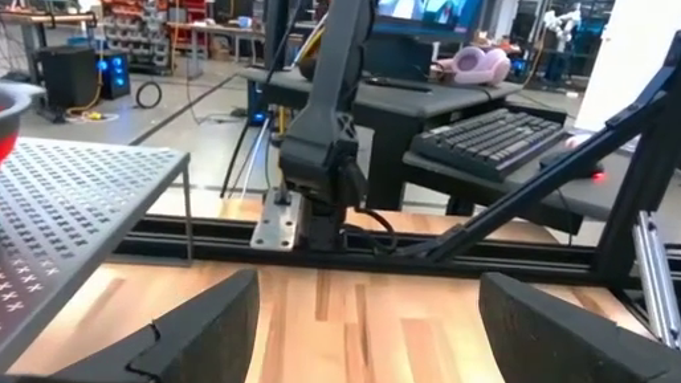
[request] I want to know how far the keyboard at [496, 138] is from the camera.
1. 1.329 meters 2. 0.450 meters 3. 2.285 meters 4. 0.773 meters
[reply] 4
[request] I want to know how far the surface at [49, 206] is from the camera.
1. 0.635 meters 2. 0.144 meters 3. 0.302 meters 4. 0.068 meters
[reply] 3
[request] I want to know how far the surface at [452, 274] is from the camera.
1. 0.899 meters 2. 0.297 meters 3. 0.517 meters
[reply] 3
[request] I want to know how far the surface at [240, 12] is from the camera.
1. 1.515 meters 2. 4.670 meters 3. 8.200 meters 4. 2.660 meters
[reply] 2
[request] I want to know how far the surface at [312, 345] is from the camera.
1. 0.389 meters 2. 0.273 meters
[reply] 1
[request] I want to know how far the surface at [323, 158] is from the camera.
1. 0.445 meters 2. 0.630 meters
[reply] 1
